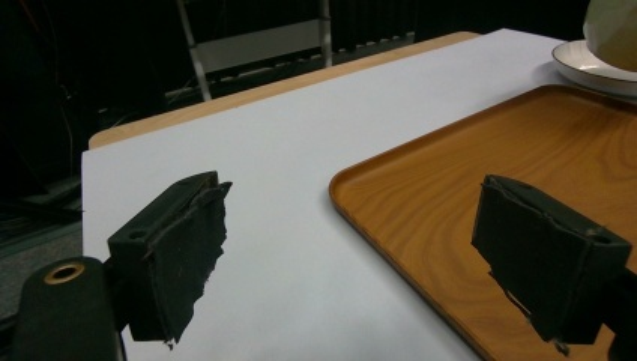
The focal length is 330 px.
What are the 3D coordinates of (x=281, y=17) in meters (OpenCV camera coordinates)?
(-0.217, -0.959, 1.906)

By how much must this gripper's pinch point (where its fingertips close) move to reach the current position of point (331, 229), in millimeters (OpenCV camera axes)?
(1, 32, 156)

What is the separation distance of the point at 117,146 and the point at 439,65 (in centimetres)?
49.8

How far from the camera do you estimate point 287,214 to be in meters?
0.287

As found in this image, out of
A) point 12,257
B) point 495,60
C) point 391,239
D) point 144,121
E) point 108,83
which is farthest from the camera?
point 108,83

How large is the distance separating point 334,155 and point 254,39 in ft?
5.022

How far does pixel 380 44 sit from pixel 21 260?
8.229ft

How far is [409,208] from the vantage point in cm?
27.9

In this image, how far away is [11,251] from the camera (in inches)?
47.34

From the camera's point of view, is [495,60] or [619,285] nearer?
[619,285]

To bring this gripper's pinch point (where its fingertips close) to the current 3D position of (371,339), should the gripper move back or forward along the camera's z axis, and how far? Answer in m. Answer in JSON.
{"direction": "forward", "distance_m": 0.082}

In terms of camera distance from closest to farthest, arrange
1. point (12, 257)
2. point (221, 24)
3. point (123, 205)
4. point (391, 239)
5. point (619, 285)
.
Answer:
point (619, 285)
point (391, 239)
point (123, 205)
point (12, 257)
point (221, 24)

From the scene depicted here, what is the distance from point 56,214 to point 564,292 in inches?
62.54

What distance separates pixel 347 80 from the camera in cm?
51.8

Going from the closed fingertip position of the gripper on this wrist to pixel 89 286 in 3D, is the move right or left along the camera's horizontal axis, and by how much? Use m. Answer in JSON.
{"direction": "left", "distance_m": 0.051}

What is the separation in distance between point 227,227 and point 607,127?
16.46 inches

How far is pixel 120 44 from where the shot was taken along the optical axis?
57.36 inches

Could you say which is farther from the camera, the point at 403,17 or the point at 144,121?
the point at 403,17

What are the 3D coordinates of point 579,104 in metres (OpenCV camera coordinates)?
(0.324, -0.095, 0.403)

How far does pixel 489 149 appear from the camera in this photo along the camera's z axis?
340mm

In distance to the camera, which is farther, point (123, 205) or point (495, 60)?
point (495, 60)

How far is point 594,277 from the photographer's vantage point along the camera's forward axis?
6.5 cm

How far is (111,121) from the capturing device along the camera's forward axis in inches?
65.05

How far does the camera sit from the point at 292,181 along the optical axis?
324mm

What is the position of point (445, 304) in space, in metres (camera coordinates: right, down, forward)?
(0.081, 0.079, 0.208)

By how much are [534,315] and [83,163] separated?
45.1 centimetres

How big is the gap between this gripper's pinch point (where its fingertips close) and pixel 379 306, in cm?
12.7
